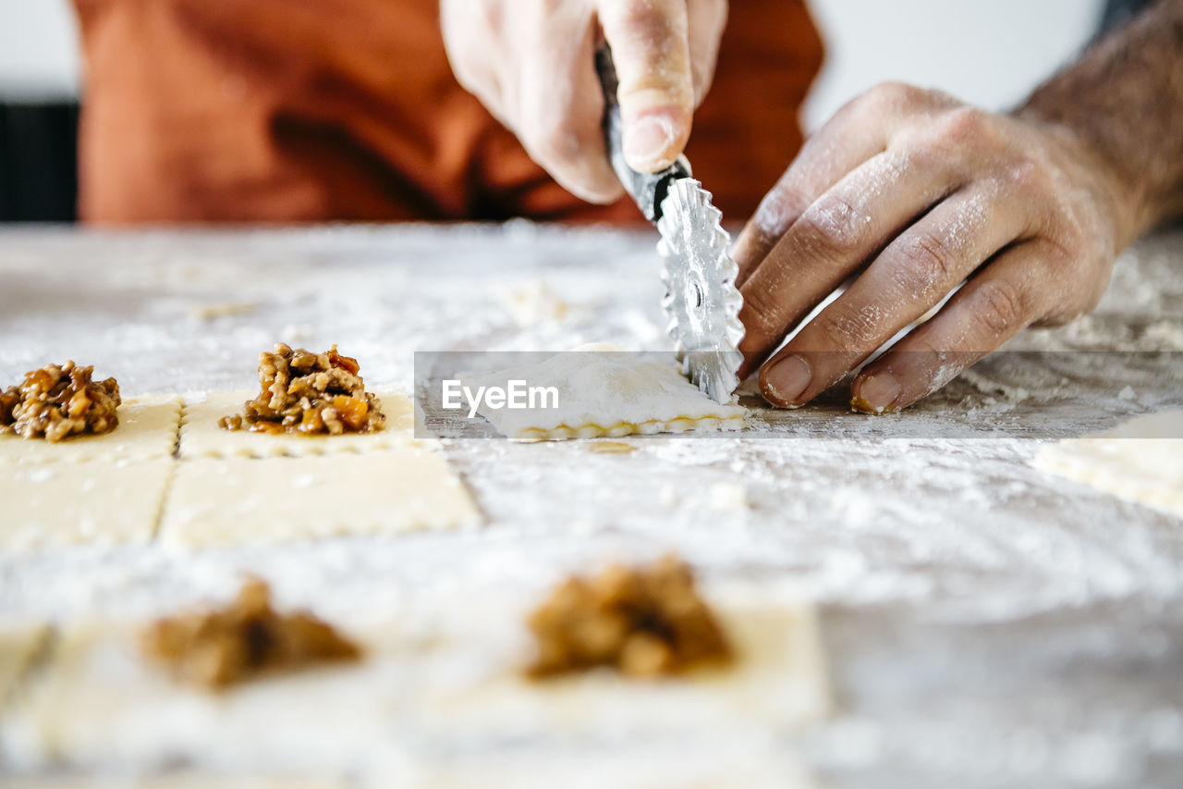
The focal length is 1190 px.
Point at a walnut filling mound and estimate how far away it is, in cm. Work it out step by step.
Location: (244, 640)
Edges: (142, 645), (359, 649)
Apparent size = sqrt((359 - 142)^2 + (649 - 645)^2) = 217 px
Physical size: about 3.9 cm
Depth = focal length * physical size / apparent size = 1190 * 3.9 / 217 = 21.4 cm
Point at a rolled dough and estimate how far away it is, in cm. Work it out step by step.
Location: (312, 498)
Edges: (165, 505), (466, 490)
Apparent size = sqrt((466 - 165)^2 + (505 - 490)^2) = 301 px
Physical size: about 6.8 cm
Depth = focal length * physical size / apparent size = 1190 * 6.8 / 301 = 26.9 cm
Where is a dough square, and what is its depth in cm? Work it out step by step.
Location: (624, 703)
Edges: (418, 696), (826, 674)
Apparent size = sqrt((826 - 418)^2 + (696 - 674)^2) = 409 px
Physical size: about 7.2 cm
Depth = focal length * physical size / apparent size = 1190 * 7.2 / 409 = 20.9 cm
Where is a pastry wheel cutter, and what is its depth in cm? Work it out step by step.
Location: (685, 256)
Edges: (603, 46), (731, 391)
Apparent size = sqrt((731 - 603)^2 + (391 - 46)^2) = 368 px
Physical size: about 9.8 cm
Depth = focal length * physical size / apparent size = 1190 * 9.8 / 368 = 31.7 cm
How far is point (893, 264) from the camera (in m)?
0.324
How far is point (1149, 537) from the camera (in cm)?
25.3
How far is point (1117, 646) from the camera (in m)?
0.220
